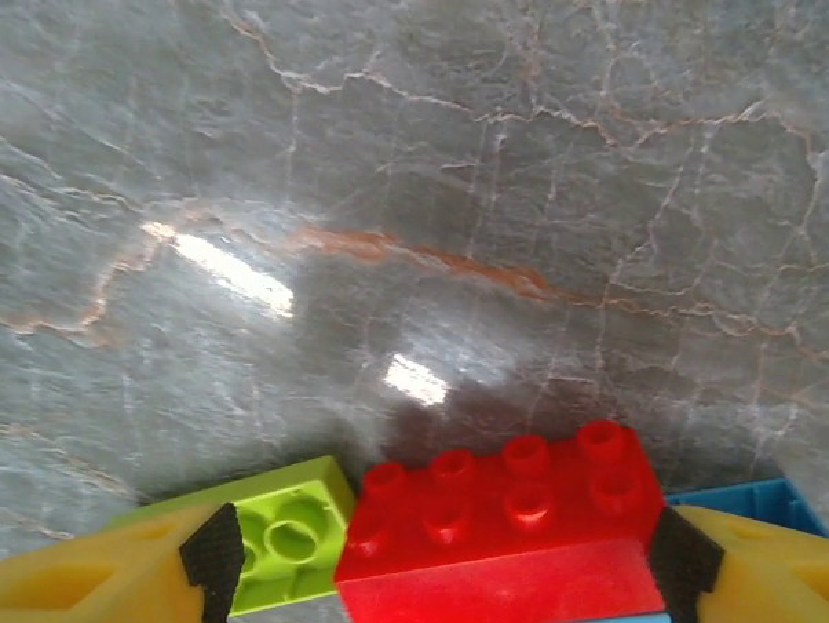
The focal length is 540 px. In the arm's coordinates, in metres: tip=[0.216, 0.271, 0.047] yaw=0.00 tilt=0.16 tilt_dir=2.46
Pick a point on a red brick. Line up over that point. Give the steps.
Red brick: pixel (496, 517)
Where the gripper would land: (456, 484)
Offset right in the image ≈ 0.008 m
Offset up in the image ≈ -0.004 m
Image right, in the arm's axes = (cos(yaw), sin(yaw)) = (cos(0.00), sin(0.00)) = (1.000, 0.000)
Image up, in the arm's axes = (-sin(yaw), cos(yaw)) = (0.000, 1.000)
Move = offset right × image right + offset up × image up = 0.008 × (1.000, 0.000) + (-0.004) × (0.000, 1.000) = (0.008, -0.004) m
Goal = tip + move = (0.216, 0.271) + (0.008, -0.004) = (0.224, 0.267) m
Length of the move = √(0.008² + (-0.004)²) = 0.009 m
Lined up to begin with (within 0.02 m)? 0.009 < 0.02, so yes
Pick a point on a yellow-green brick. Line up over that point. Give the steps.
Yellow-green brick: pixel (289, 538)
Where the gripper would land: (456, 484)
Offset right in the image ≈ -0.041 m
Offset up in the image ≈ -0.026 m
Image right, in the arm's axes = (cos(yaw), sin(yaw)) = (cos(0.00), sin(0.00)) = (1.000, 0.000)
Image up, in the arm's axes = (-sin(yaw), cos(yaw)) = (0.000, 1.000)
Move = offset right × image right + offset up × image up = -0.041 × (1.000, 0.000) + (-0.026) × (0.000, 1.000) = (-0.041, -0.026) m
Goal = tip + move = (0.216, 0.271) + (-0.041, -0.026) = (0.175, 0.245) m
Length of the move = √((-0.041)² + (-0.026)²) = 0.049 m
Lined up to begin with (within 0.02 m)? 0.049 ≥ 0.02, so no
